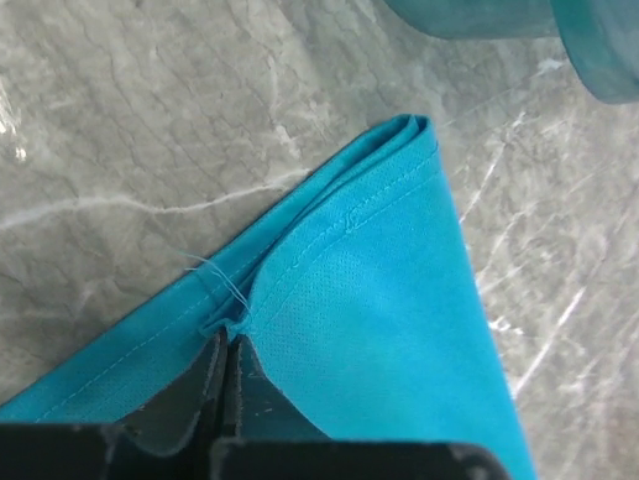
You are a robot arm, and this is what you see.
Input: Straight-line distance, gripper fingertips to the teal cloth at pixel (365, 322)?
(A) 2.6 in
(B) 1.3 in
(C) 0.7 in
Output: A
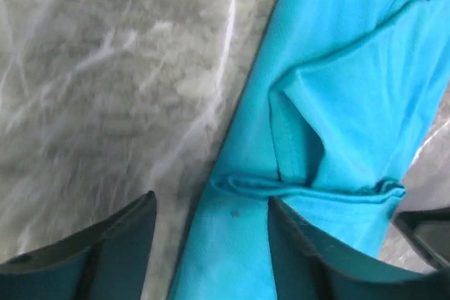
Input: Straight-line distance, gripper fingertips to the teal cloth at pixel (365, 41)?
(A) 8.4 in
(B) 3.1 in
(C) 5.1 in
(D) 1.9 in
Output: C
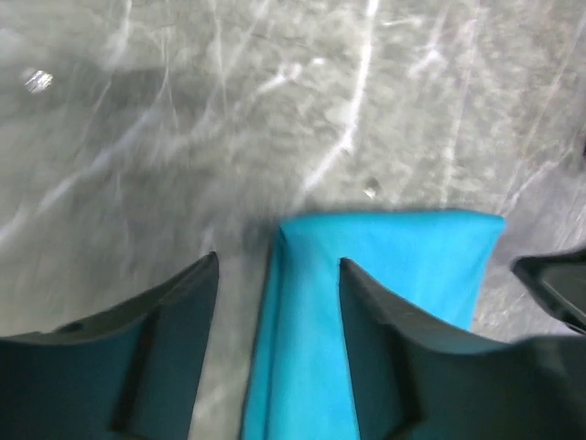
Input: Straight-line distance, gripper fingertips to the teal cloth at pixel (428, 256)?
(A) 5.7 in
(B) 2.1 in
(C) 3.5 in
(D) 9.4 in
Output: A
